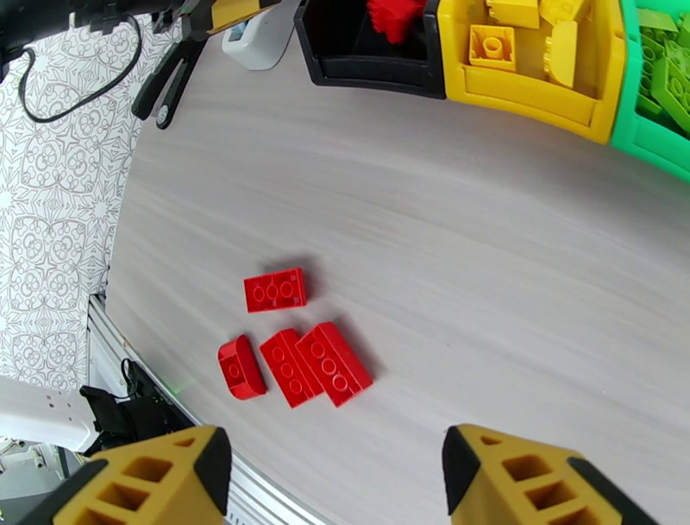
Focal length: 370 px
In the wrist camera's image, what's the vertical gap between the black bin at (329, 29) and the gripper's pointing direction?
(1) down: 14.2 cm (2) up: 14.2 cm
(2) up: 14.2 cm
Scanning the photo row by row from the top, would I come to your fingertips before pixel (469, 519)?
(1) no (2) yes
(2) yes
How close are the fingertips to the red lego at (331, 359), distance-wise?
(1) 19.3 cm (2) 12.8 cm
(1) 19.3 cm
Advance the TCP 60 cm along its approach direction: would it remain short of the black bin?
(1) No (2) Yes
(1) No
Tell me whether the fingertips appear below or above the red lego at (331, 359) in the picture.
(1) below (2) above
(1) below
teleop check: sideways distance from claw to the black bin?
Left: 1.4 cm.
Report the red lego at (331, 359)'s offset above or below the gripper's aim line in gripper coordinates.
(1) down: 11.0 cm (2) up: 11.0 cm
(1) down: 11.0 cm
